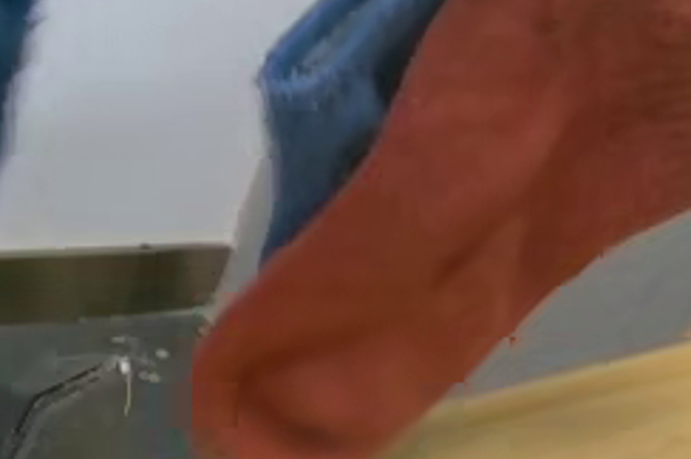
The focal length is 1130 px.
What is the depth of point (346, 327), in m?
0.314
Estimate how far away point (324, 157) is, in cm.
28.5
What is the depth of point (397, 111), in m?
0.278
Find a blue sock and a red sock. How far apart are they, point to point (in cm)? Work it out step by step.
Blue sock: pixel (335, 72), depth ≈ 27.1 cm
Red sock: pixel (562, 120), depth ≈ 27.9 cm
Difference across the image ≈ 5.6 cm
Depth difference = 27.9 - 27.1 = 0.8 cm
Distance = √(difference across the image² + depth difference²) = √(5.6² + 0.8²) = 5.7 cm
